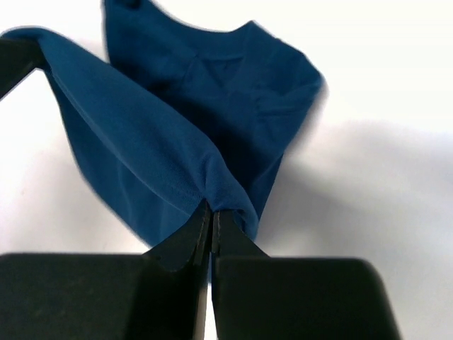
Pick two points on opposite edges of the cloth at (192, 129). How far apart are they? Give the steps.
True size ≈ 19.4 cm
Edge pixels: (45, 65), (278, 166)
Apparent size = √((278 - 45)² + (166 - 65)²) = 254 px
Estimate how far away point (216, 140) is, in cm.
24.1
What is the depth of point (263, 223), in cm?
25.5
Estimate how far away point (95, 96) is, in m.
0.178
